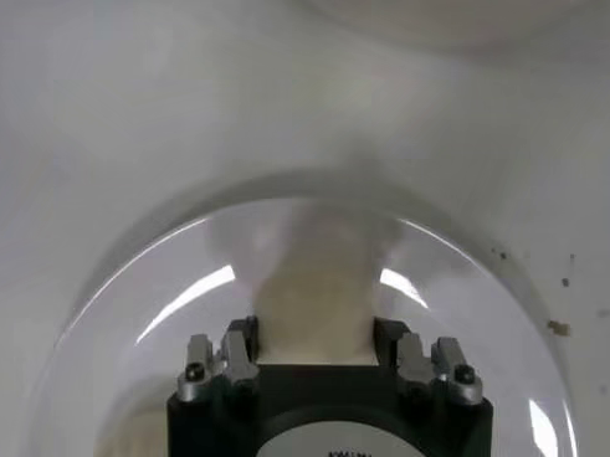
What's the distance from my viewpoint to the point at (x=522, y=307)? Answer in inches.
The depth is 10.2 inches.

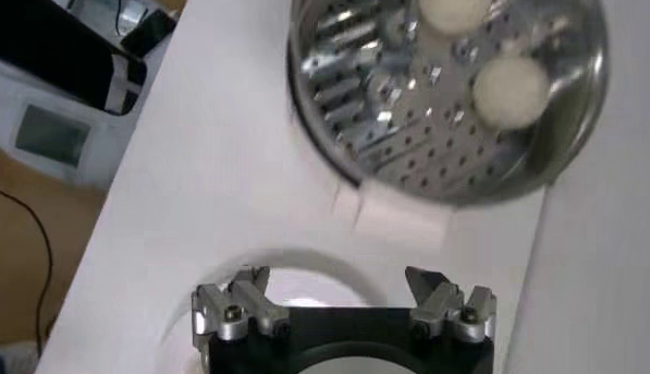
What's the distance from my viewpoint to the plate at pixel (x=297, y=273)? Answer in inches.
The depth is 18.2 inches.

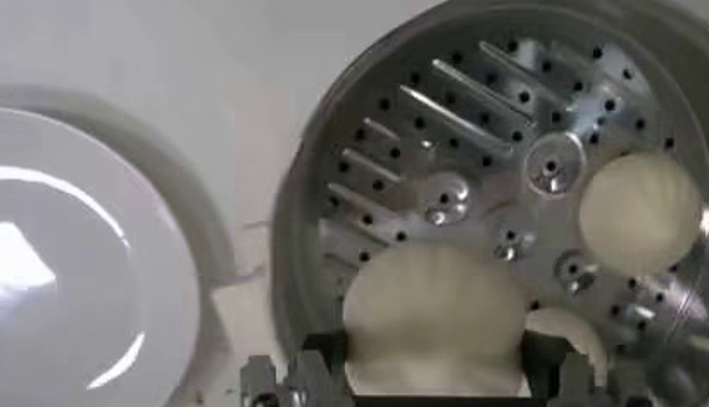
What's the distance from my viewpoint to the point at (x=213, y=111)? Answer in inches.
The depth is 19.4 inches.

